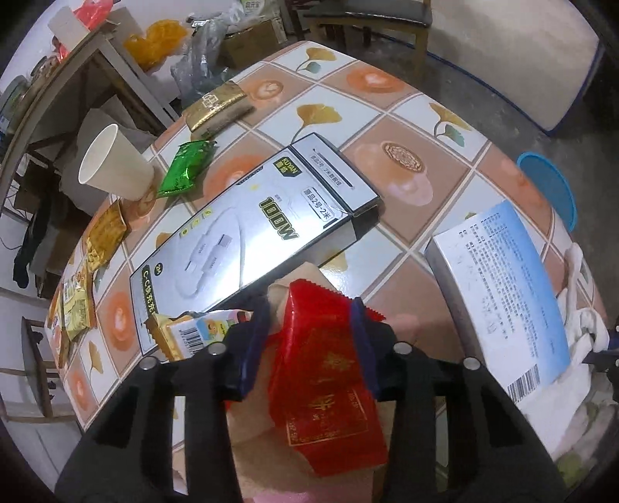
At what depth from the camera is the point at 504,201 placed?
0.392ft

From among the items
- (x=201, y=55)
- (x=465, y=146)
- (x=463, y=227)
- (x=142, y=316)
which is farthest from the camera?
(x=201, y=55)

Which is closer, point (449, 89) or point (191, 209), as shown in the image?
point (191, 209)

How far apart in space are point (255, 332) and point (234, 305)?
6.0cm

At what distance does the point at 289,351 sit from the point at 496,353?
4.51 inches

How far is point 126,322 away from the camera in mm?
183

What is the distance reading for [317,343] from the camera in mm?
101

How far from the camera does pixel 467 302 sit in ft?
0.353

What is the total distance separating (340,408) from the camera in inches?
3.97

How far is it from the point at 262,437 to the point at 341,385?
5.2 cm

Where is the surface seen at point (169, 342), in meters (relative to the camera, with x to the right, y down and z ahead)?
(-0.087, 0.059, 0.117)

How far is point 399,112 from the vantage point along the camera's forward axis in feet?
0.637

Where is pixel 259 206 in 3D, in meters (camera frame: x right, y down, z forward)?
(-0.035, -0.027, 0.157)

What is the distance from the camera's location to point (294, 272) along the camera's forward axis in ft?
0.435

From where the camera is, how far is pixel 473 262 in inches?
4.47

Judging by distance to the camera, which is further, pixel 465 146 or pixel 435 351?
pixel 465 146

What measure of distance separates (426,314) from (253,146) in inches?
8.17

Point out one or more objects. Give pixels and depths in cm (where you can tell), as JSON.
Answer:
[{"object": "red wrapper", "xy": [325, 383], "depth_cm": 10.3}, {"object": "paper cup", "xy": [116, 166], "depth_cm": 17.0}, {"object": "tabletop", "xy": [387, 128], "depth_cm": 19.1}, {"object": "tan paper bag", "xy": [307, 274], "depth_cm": 13.1}, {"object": "gold packet", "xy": [217, 106], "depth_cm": 21.0}, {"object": "long white cable box", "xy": [252, 236]}]
